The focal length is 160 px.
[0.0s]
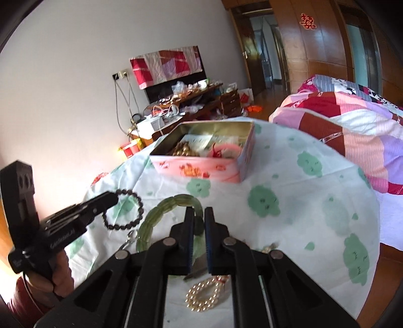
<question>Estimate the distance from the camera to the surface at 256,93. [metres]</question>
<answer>2.887 metres</answer>
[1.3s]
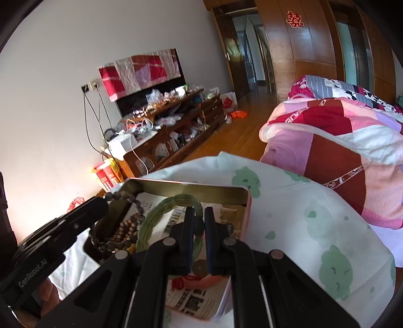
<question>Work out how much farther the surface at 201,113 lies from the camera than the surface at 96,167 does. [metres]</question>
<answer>0.401 metres</answer>
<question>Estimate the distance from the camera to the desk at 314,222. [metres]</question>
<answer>0.144 metres</answer>
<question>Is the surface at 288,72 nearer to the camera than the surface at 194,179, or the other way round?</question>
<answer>The surface at 194,179</answer>
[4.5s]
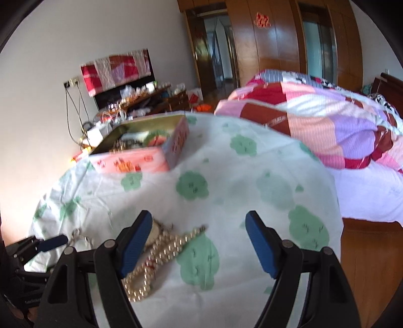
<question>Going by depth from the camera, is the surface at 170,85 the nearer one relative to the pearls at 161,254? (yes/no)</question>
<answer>No</answer>
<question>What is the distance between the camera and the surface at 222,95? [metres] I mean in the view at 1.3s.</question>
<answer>2.347 metres</answer>
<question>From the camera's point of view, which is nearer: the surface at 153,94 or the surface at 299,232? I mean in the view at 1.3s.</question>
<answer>The surface at 299,232</answer>
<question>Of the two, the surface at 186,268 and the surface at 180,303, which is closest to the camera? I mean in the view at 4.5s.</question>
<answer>The surface at 180,303</answer>
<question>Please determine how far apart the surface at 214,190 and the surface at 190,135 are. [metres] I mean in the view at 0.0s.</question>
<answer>0.219 metres</answer>
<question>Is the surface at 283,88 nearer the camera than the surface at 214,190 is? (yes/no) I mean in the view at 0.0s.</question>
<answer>No</answer>
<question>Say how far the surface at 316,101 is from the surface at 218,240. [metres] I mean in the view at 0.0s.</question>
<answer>0.836 metres</answer>
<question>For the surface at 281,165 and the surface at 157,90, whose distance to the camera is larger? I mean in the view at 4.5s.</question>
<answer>The surface at 157,90</answer>
